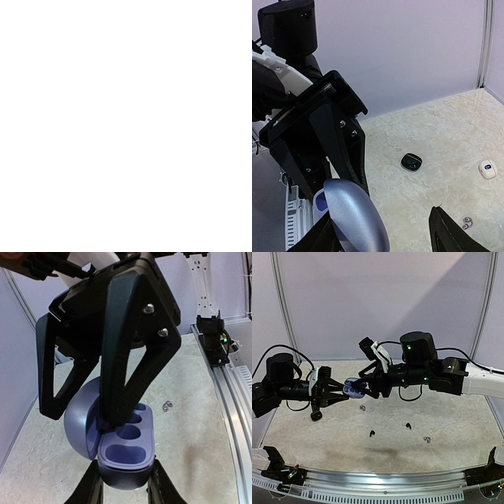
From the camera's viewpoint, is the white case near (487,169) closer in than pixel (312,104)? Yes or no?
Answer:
no
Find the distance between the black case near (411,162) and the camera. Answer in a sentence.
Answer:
As far as I can tell, the black case near (411,162) is 46.5 centimeters from the camera.
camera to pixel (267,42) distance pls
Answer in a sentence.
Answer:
The camera's distance to pixel (267,42) comes out to 15.8 centimeters.
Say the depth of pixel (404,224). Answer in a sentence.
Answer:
The camera depth at pixel (404,224) is 36.4 centimeters.
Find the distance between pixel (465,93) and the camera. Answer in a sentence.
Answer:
From the viewpoint of this photo, pixel (465,93) is 68.3 centimeters away.
